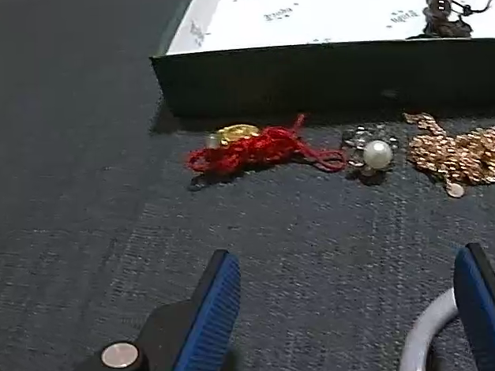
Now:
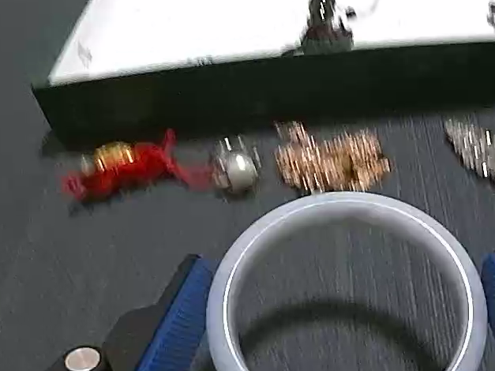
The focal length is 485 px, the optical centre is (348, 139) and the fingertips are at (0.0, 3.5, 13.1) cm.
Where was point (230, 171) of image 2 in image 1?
[367, 153]
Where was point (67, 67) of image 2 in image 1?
[180, 44]
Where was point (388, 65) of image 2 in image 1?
out of view
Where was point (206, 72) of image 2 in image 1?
[332, 55]
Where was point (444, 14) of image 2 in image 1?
out of view
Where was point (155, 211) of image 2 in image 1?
[283, 192]
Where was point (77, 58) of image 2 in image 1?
[190, 35]
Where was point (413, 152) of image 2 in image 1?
out of view
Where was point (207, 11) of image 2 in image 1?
out of view
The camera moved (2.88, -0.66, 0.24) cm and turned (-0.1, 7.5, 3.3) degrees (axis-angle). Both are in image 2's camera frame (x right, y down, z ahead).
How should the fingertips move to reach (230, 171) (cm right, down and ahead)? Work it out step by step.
Same point in image 1: (367, 153)
Lens distortion: small
With the camera's turn undone = (367, 153) rotated by (0.1, -7.5, -3.3) degrees = (304, 153)
Shift in x = 304 - 230 = 74 px
Pixels from centre = 304 - 348 = -44 px
Depth = (focal length * move right - pixels from centre * move ahead) / shift = (485 * 2.88 - (-44) * 0.24) / 74 = (1396.8 - (-10.56)) / 74 = 1407.36 / 74 = 19.0 cm
Right of the camera = (x - centre x) * depth / focal length = (230 - 348) * 19.0 / 485 = -4.6 cm
Down from the camera = (y - centre y) * depth / focal length = (171 - 139) * 19.0 / 485 = 1.3 cm
From the fingertips = (right, down, depth) - fingertips = (-4.6, 1.3, 19.0) - (0.0, 3.5, 13.1) = (-4.6, -2.2, 5.9) cm
Between the fingers? no
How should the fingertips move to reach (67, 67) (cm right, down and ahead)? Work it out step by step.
Same point in image 1: (180, 44)
Lens distortion: too large to triangulate
Depth by eye ≈ 22.4 cm
Right of the camera ≈ -14.9 cm
Down from the camera ≈ -3.8 cm
From the fingertips = (right, down, depth) - fingertips = (-14.9, -3.8, 22.4) - (0.0, 3.5, 13.1) = (-14.9, -7.3, 9.3) cm
Between the fingers? no
